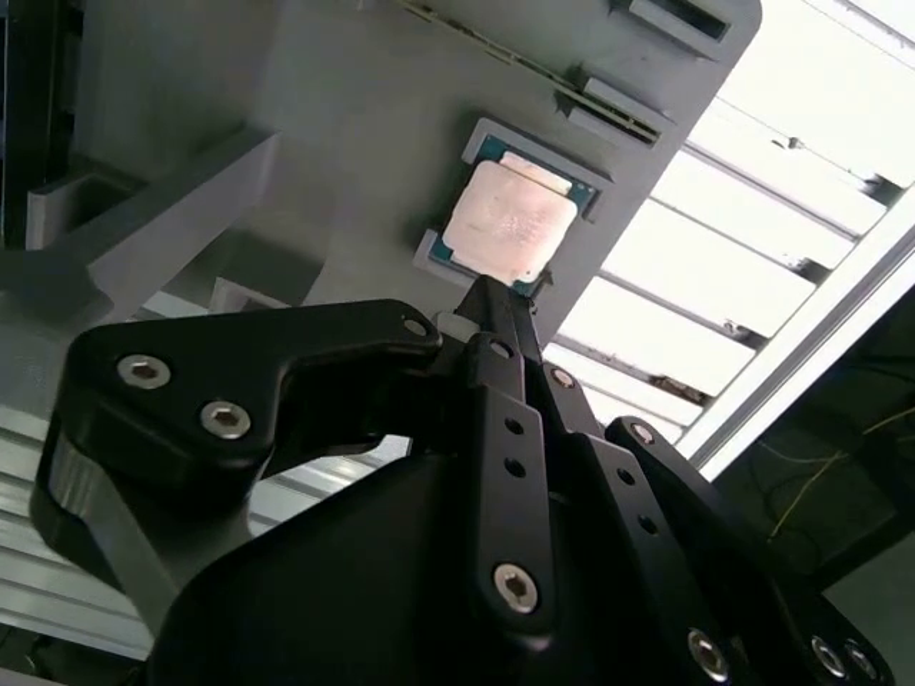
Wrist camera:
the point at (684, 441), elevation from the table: 0.0cm
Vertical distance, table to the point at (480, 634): 19.6cm
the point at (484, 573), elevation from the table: 19.0cm
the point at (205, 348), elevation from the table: 16.1cm
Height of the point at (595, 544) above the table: 17.4cm
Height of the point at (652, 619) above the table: 19.0cm
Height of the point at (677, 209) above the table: 0.0cm
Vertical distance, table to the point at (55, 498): 17.6cm
